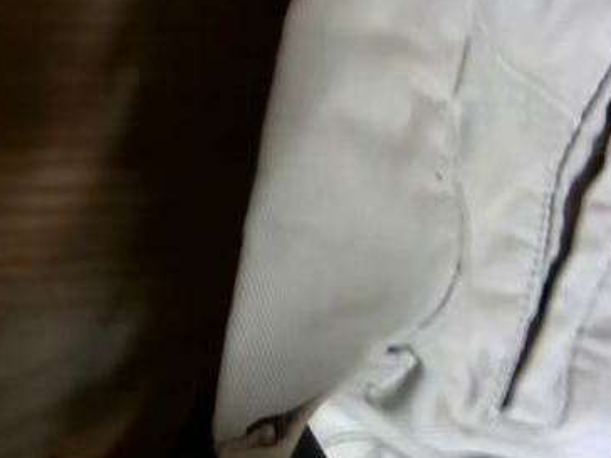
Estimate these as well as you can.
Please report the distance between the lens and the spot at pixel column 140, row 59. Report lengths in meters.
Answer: Approx. 0.114 meters
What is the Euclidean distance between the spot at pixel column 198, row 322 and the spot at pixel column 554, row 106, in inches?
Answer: Approx. 4.6 inches
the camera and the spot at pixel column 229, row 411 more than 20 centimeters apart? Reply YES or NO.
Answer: NO
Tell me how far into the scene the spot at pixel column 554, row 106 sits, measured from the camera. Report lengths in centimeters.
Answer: Approx. 16.3 centimeters
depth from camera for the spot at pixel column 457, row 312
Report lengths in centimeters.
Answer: Approx. 17.5 centimeters
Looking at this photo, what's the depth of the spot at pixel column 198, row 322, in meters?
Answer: Approx. 0.140 meters
